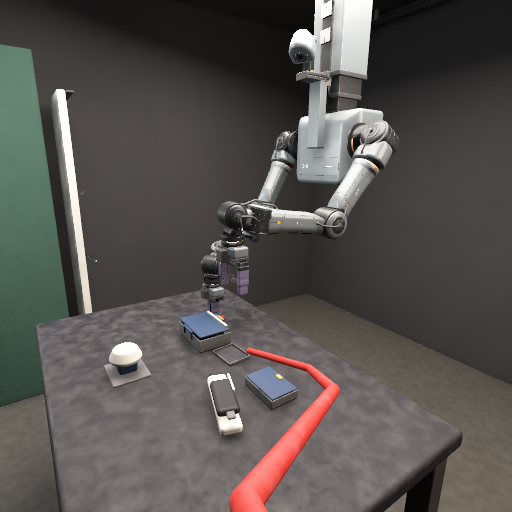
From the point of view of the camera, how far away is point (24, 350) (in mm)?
1985

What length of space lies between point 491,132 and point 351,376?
193.3 cm

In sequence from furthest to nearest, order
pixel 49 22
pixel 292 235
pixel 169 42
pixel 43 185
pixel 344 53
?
pixel 292 235 > pixel 169 42 > pixel 49 22 > pixel 43 185 > pixel 344 53

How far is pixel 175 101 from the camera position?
2.544m

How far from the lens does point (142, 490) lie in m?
0.678

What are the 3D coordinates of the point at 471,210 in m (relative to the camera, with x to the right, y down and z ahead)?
(1.417, -0.299, 2.275)

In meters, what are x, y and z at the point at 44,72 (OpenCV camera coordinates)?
(-1.270, -1.102, 2.077)

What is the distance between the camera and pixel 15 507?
1.408 meters

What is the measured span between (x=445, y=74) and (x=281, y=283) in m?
2.173

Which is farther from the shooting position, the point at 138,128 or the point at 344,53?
the point at 138,128

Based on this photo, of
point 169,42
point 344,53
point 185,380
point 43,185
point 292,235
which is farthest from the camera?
point 292,235

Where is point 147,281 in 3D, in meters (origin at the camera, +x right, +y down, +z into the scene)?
(-0.855, 0.201, 2.725)

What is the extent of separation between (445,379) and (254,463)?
2.012 m

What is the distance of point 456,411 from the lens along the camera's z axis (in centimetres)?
198.0

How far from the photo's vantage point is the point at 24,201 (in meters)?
1.831

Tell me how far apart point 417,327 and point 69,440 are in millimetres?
2568

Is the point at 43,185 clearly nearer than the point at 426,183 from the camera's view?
Yes

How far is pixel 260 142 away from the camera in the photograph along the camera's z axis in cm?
302.6

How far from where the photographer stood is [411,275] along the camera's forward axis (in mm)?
2700

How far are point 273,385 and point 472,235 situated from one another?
6.533ft

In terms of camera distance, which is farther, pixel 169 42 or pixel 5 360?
pixel 169 42

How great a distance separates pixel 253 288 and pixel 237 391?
2.365m

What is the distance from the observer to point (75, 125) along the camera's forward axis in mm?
2225
